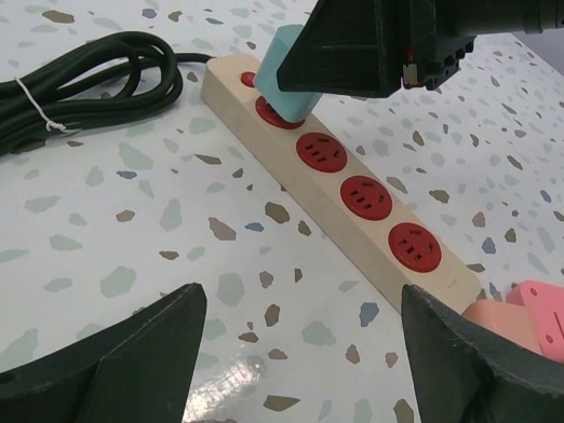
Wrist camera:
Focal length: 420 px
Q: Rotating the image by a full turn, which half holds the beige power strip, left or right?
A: right
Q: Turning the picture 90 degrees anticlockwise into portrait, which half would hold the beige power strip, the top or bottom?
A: top
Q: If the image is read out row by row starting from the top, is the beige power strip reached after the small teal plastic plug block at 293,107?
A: yes
